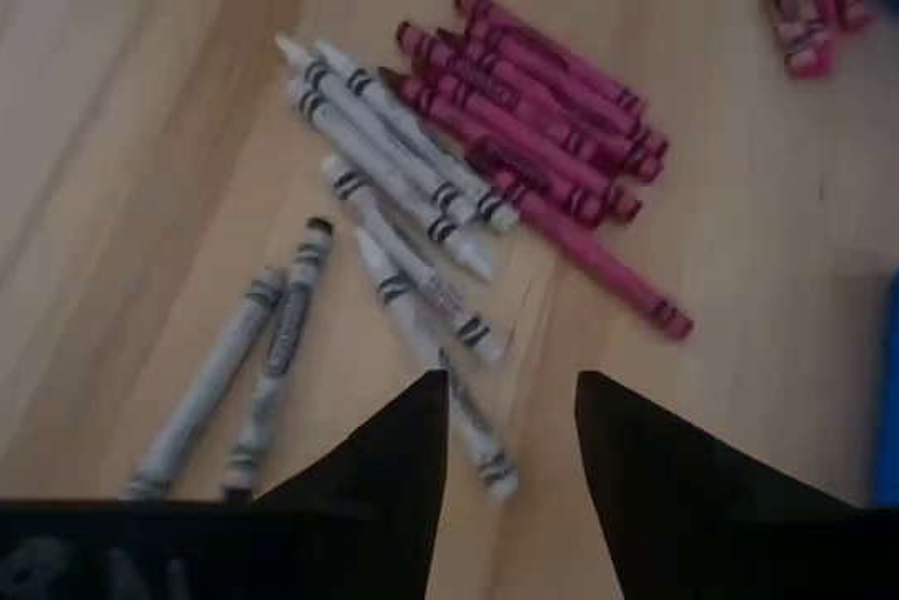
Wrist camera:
<question>If the gripper swept sideways toward the grey crayon at <318, 110>, which of its sides, right or left, would the gripper reach first, as seen from the camera?</question>
<answer>Right.</answer>
<question>Suppose the camera faces due south. Is the silvery-grey crayon at <152, 480> on the west or east side of the silvery crayon at <491, 464>?</question>
<answer>East.</answer>
<question>In a per-half count of items, which half's total, right or left, does the silvery-grey crayon at <152, 480> add to?</question>
<answer>Left.</answer>
<question>In a mirrored, selfie-style preview of this shot, which way from the grey crayon at <318, 110> is the silvery crayon at <491, 464>: right or left?</question>
<answer>Left.</answer>
